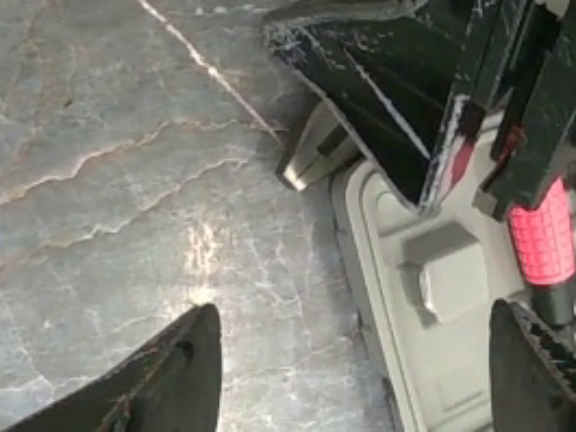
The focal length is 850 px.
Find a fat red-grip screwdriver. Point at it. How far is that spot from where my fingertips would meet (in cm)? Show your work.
Where the fingertips would meet: pixel (353, 332), depth ≈ 14.9 cm
Fat red-grip screwdriver: pixel (542, 233), depth ≈ 32.2 cm
Forward = object depth − fingertip depth = 32.2 − 14.9 = 17.3 cm
Right of the fingertips ≈ 6.9 cm
Down from the fingertips ≈ -1.4 cm
Total distance = √(forward² + right² + down²) = √(17.3² + 6.9² + (-1.4)²) = 18.7 cm
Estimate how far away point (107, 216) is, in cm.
27.2
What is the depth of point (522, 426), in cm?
11.7
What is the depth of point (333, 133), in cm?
30.0
